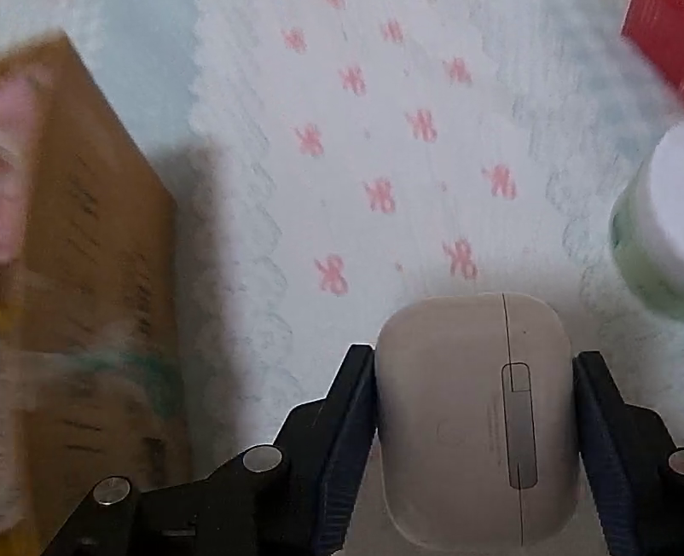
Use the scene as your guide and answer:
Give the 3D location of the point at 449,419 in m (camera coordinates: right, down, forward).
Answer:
(0.022, 0.030, 0.107)

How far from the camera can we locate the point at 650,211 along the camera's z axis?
146 mm

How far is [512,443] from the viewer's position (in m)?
0.102

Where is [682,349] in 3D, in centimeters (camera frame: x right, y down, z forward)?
(12.1, 2.8, 15.9)

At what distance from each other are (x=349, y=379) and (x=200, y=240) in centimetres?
11.4

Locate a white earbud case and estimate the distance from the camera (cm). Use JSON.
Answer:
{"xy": [478, 417], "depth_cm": 10.5}

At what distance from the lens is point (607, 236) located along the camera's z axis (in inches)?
7.04

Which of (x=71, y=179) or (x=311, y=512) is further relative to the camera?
(x=71, y=179)

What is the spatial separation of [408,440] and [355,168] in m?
0.123

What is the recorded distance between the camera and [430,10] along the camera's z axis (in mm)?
234

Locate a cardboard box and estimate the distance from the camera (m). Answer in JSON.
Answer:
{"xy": [85, 255], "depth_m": 0.141}

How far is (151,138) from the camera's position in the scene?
224mm

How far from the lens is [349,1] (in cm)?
24.3

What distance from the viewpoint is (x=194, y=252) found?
201 millimetres

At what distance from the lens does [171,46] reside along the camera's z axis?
24.6 cm

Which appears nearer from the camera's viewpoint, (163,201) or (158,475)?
(158,475)

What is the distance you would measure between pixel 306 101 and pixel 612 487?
0.193 metres

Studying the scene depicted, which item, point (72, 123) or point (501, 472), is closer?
point (501, 472)
